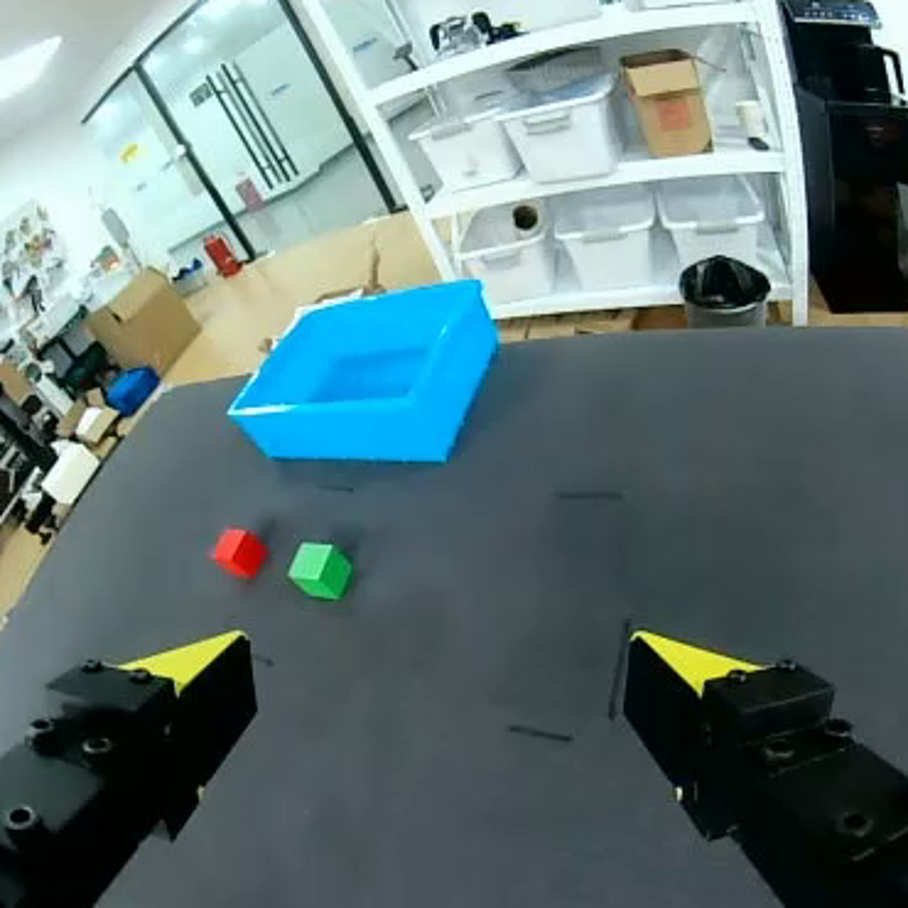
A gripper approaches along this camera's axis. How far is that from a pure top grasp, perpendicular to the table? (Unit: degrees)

49

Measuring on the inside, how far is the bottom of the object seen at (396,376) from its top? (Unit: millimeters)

68

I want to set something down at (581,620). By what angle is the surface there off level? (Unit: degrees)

0

